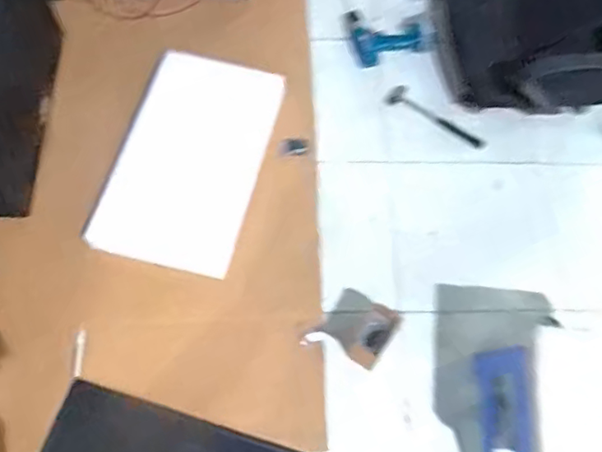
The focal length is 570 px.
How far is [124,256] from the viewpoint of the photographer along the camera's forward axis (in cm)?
129.1

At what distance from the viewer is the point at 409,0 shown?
1572 mm

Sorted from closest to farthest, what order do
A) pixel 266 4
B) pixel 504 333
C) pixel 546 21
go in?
1. pixel 504 333
2. pixel 546 21
3. pixel 266 4

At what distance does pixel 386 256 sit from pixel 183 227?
0.477 metres

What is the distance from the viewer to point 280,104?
57.15 inches

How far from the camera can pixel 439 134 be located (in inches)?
56.72

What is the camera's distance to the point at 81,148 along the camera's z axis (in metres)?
1.563

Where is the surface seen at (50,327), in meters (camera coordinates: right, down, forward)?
(-0.529, 0.215, 1.240)

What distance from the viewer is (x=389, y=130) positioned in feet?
4.790

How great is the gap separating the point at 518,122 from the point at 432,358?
0.634 metres

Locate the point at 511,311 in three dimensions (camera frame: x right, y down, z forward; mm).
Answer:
(459, 186, 1219)

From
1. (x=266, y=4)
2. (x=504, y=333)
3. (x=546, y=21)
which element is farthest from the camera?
(x=266, y=4)

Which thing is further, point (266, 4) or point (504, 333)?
point (266, 4)

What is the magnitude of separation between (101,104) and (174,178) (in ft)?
1.284

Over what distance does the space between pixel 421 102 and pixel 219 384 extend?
84.9 cm

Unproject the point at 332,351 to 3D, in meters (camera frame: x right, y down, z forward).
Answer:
(0.069, 0.274, 1.242)

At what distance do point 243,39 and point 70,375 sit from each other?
91.7 cm

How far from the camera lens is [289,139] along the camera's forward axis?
143.5 centimetres

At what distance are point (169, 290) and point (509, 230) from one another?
807 mm

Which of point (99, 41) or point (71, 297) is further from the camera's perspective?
point (99, 41)

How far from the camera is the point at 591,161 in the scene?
139.2 cm

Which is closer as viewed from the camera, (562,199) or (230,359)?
(230,359)

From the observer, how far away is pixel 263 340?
1238mm
